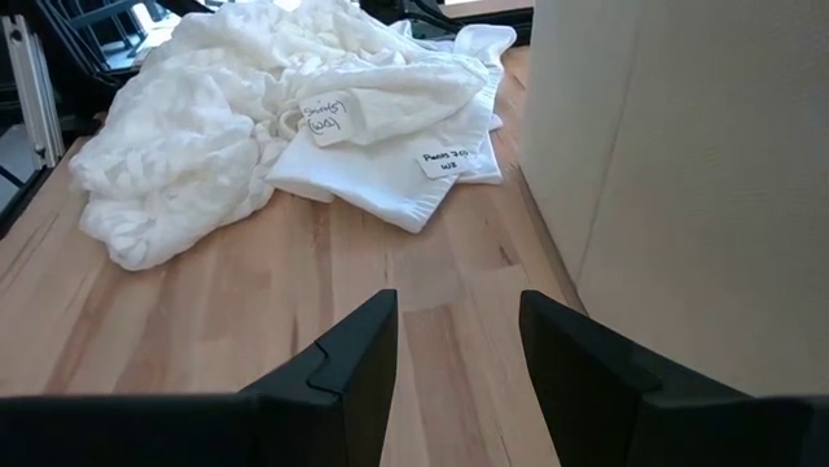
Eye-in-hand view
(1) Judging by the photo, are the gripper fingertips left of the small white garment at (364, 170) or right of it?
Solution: Right.
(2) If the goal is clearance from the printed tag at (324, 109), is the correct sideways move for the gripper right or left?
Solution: Right.
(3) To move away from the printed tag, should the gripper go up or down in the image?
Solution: Down.
